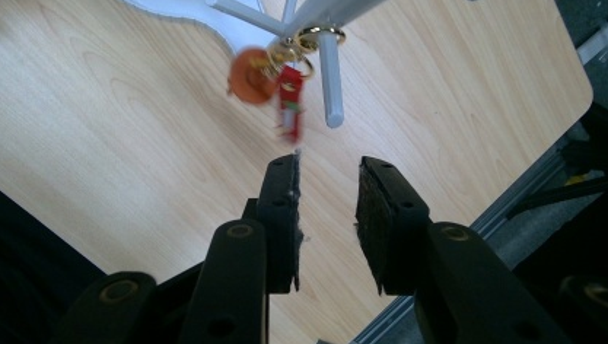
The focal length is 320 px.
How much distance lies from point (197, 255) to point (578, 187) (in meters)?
1.40

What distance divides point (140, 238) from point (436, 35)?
39.3 cm

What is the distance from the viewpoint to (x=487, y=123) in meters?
0.41

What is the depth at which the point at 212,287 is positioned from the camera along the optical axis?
0.06 meters

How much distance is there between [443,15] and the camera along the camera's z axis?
0.36 m

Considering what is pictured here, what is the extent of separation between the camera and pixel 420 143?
38.6 cm

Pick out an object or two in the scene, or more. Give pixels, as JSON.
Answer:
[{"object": "orange tag", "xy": [250, 76]}, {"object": "red tag", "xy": [289, 99]}, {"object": "key ring", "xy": [315, 37]}]

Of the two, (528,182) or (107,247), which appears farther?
(528,182)

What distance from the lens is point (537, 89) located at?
41.5 cm

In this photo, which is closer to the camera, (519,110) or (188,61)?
(188,61)

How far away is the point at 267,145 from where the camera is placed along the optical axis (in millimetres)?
338

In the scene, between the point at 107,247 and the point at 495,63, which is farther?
the point at 495,63

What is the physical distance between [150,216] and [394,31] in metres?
0.33

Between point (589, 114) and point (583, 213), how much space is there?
1.280 ft

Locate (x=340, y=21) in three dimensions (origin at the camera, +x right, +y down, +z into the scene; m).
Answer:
(0.015, -0.063, 0.132)

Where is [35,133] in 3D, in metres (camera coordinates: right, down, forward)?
(-0.241, -0.035, 0.282)

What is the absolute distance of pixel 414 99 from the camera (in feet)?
1.22

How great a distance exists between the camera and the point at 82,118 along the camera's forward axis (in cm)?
28.9
